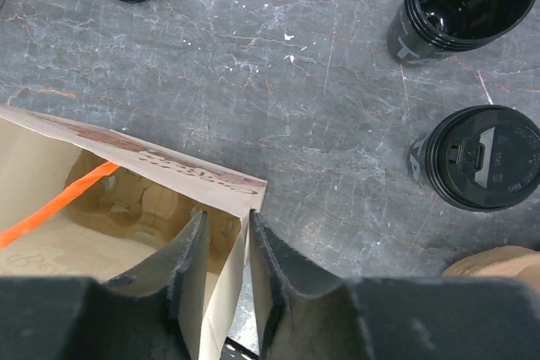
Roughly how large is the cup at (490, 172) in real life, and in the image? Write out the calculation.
True size ≈ 8.8 cm
Edge pixels: (447, 117), (515, 204)
Size in pixels = sqrt((515 - 447)^2 + (204 - 117)^2) = 110 px
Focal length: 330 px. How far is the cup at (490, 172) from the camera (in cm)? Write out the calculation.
Depth = focal length * true size / size in pixels = 330 * 8.8 / 110 = 26.4 cm
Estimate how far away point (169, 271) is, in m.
0.082
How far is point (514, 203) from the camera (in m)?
0.263
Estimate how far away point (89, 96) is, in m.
0.417
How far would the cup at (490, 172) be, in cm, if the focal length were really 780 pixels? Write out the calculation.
Depth = focal length * true size / size in pixels = 780 * 8.8 / 110 = 62.4 cm
